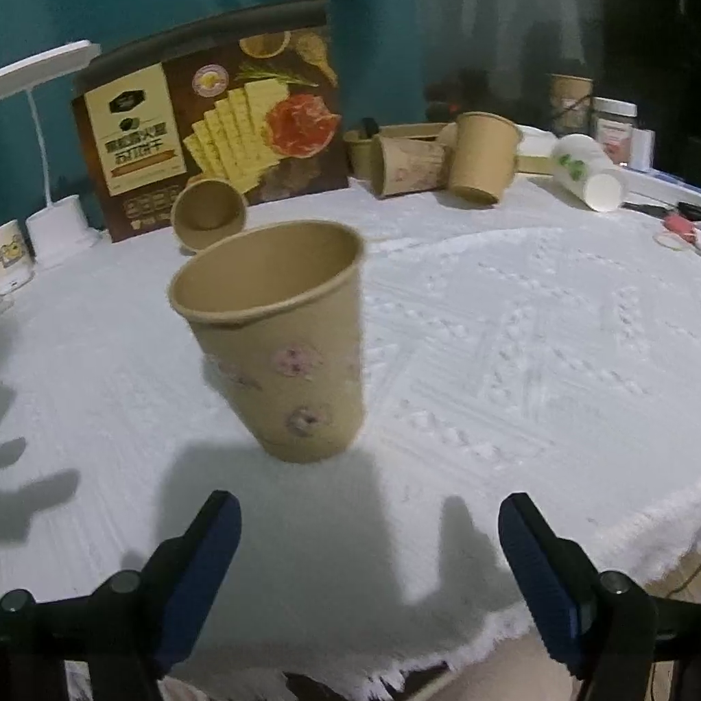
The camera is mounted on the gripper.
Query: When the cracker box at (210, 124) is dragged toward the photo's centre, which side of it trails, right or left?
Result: Left
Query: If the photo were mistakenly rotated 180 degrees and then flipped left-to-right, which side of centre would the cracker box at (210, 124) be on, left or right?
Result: Left
